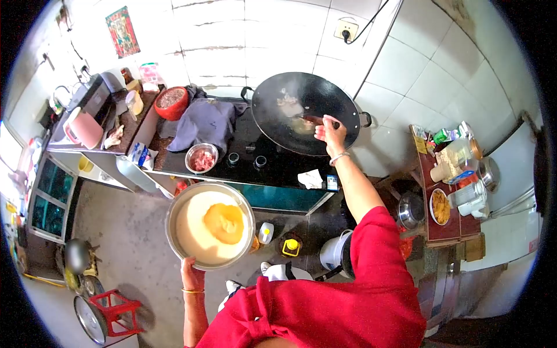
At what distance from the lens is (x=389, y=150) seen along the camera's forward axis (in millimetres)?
1226

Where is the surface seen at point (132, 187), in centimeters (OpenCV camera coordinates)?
(-114.6, 12.5, 114.3)

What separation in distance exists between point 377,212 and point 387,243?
0.077m

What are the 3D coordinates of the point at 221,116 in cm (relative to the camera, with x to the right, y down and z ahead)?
(-21.5, -23.5, 72.1)

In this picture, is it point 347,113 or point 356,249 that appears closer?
point 356,249

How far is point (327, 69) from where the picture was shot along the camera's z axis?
0.755 meters

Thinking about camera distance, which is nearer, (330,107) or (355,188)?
(355,188)

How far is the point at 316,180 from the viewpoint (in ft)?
2.230

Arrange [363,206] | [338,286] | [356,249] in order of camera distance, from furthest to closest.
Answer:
1. [363,206]
2. [356,249]
3. [338,286]

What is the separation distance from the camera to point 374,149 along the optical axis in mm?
1073

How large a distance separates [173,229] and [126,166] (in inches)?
35.22

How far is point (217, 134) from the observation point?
69.6 centimetres

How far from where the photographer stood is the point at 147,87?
0.756 meters

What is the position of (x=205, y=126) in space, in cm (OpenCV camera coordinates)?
(-28.0, -19.2, 70.3)

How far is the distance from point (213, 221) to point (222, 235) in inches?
2.14

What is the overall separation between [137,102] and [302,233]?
53.27 inches

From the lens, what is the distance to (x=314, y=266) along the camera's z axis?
1119 millimetres

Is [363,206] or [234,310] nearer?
[234,310]

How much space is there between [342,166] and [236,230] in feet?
1.071

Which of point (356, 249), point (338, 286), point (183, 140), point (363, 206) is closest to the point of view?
point (338, 286)

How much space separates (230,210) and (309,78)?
58.3 centimetres

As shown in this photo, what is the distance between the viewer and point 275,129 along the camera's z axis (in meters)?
0.701

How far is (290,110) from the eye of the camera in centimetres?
70.2
